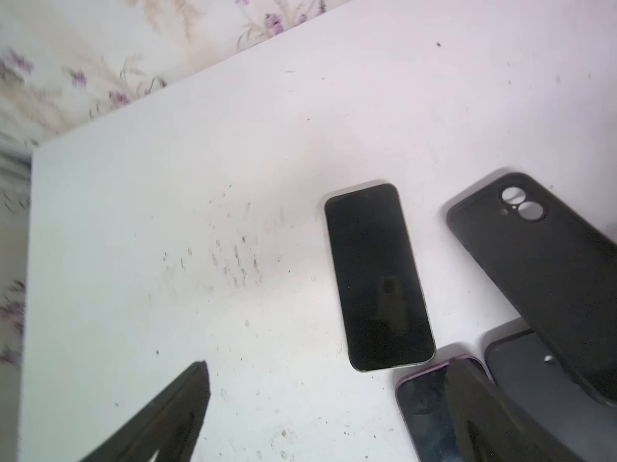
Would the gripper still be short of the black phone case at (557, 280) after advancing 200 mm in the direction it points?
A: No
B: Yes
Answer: A: No
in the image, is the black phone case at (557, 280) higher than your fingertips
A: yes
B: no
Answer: A: yes
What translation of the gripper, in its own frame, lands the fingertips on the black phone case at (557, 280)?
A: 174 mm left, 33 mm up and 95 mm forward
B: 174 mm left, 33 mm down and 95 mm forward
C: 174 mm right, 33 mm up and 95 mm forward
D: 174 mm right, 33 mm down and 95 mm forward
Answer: D: 174 mm right, 33 mm down and 95 mm forward
